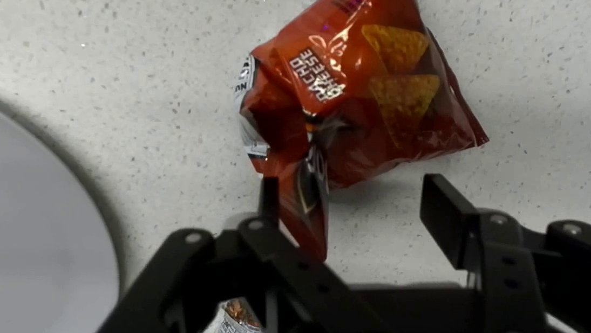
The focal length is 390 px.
depth from camera for point (120, 37)
I need it in centimetres.
=> ~20.3cm
Please tell me the depth of the gray plate seen at (12, 224) as seen from the camera. I need it in centimetres.
=> ~23.7cm
How far does point (338, 56) lie from the point of view of this shot? I need it in centimetres.
=> ~17.4cm
Is the chip bag seen at (362, 89) less than 13cm out from the lens? Answer yes or no.
=> No
I'd like the distance from the camera to point (406, 293). I need it in centimetres.
=> ~9.4cm
From the camera, how far is point (479, 67)? I need it in centimetres.
=> ~24.5cm
